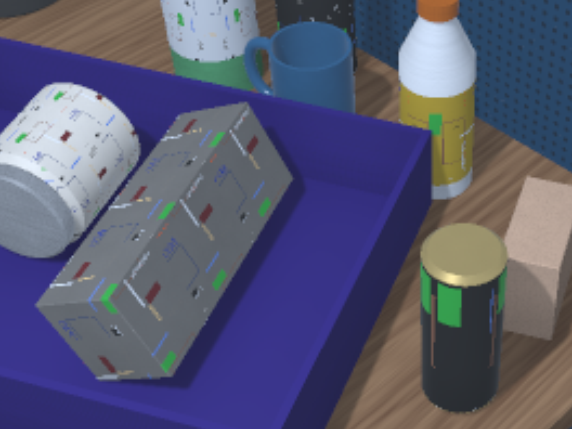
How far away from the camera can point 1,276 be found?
889 mm

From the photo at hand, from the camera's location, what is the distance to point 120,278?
29.48 inches

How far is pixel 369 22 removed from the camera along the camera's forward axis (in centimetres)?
151.1

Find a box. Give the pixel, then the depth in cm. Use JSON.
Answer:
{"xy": [540, 256], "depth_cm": 75.7}

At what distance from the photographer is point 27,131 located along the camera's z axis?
86.9 centimetres

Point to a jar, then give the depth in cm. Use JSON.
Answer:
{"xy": [50, 170], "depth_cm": 85.0}

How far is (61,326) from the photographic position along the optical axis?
2.550 ft

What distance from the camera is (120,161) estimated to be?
90.0 centimetres
